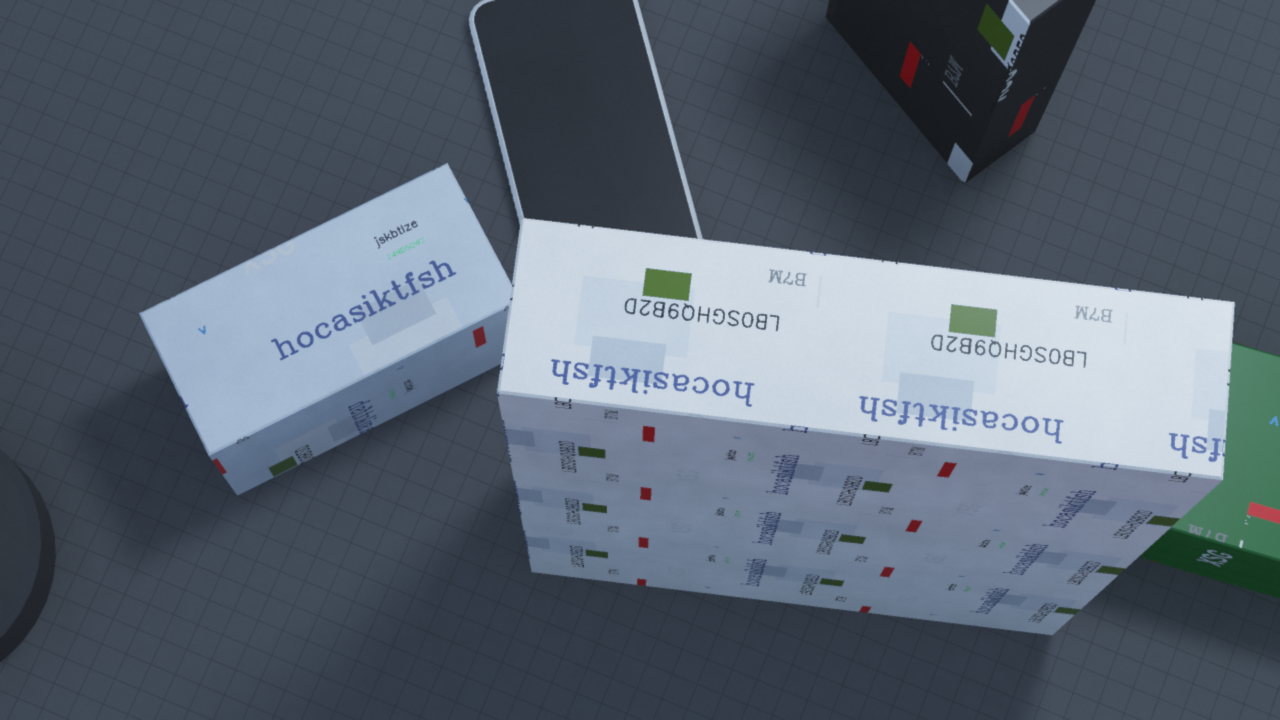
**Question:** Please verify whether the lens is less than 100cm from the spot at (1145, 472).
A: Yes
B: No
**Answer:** A: Yes

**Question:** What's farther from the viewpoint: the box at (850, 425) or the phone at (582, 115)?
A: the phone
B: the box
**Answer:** A: the phone

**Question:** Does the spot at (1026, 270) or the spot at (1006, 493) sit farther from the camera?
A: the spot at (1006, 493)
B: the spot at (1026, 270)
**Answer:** B: the spot at (1026, 270)

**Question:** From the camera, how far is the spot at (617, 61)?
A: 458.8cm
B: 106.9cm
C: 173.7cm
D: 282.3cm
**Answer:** B: 106.9cm

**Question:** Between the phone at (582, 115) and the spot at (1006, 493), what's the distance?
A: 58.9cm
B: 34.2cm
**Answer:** B: 34.2cm

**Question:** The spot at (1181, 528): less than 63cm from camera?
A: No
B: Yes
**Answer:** A: No

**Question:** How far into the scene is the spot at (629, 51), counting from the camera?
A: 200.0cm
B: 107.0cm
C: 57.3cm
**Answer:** B: 107.0cm

